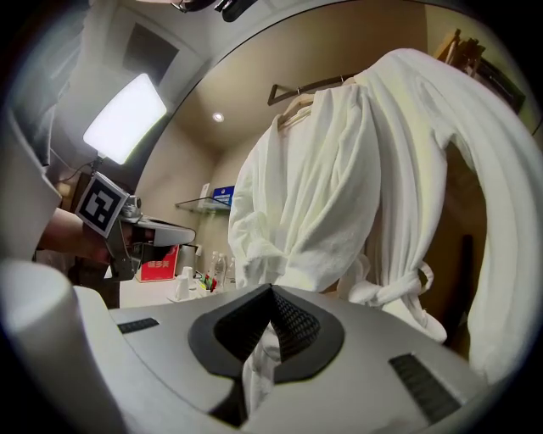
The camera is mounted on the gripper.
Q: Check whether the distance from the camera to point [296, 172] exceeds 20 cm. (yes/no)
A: yes
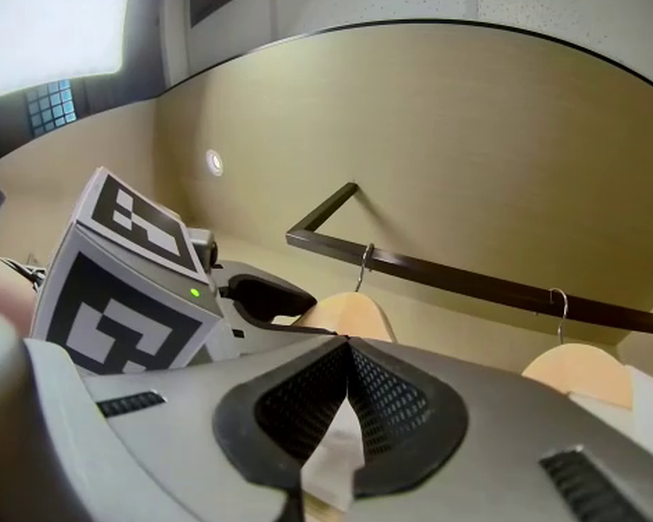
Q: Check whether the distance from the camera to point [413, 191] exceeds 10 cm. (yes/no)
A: yes
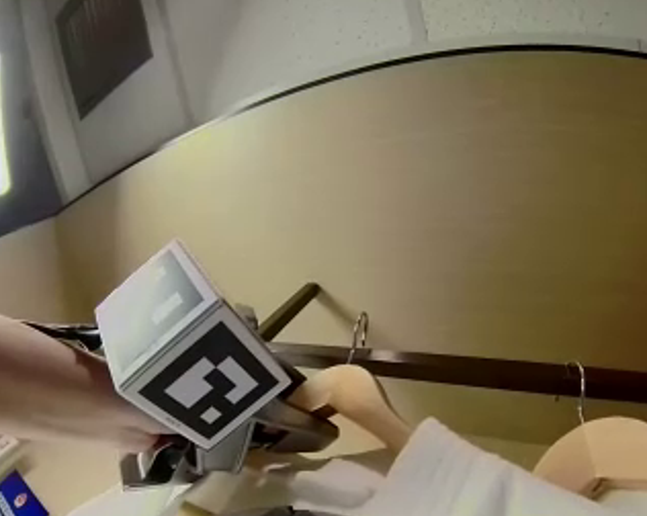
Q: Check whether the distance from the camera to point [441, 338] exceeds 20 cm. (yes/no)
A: yes
